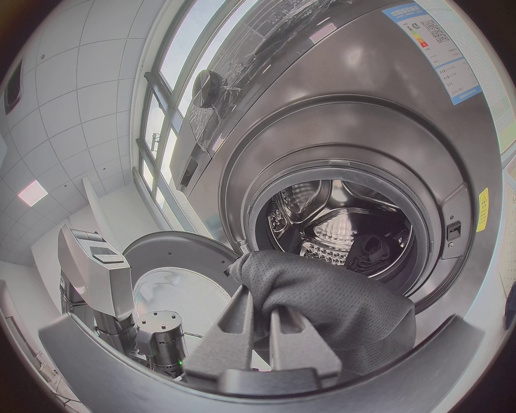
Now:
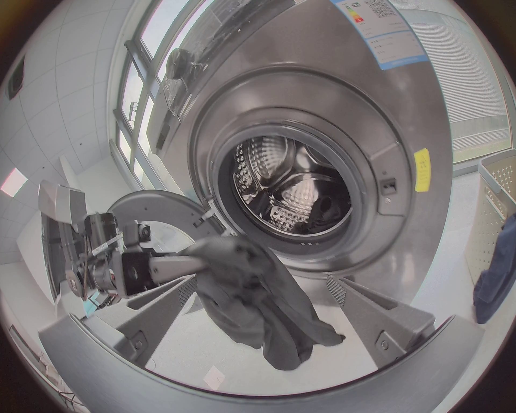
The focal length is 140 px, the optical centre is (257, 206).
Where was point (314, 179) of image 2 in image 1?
[349, 212]
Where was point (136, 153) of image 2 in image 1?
[159, 182]
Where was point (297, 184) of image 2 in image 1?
[333, 219]
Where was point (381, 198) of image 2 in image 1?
[445, 242]
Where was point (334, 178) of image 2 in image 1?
[374, 211]
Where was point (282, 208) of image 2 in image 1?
[315, 244]
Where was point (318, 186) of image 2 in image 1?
[354, 219]
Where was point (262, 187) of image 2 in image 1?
[292, 222]
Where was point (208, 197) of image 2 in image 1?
[240, 242]
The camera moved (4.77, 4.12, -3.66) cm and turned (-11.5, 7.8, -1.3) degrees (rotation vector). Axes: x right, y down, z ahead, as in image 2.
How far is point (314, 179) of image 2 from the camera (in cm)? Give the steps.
Match in image 1: (349, 212)
Lens distortion: too large to triangulate
Estimated depth ≈ 49.1 cm
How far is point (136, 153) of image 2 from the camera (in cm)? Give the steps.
Match in image 1: (159, 182)
Lens distortion: too large to triangulate
Estimated depth ≈ 205.9 cm
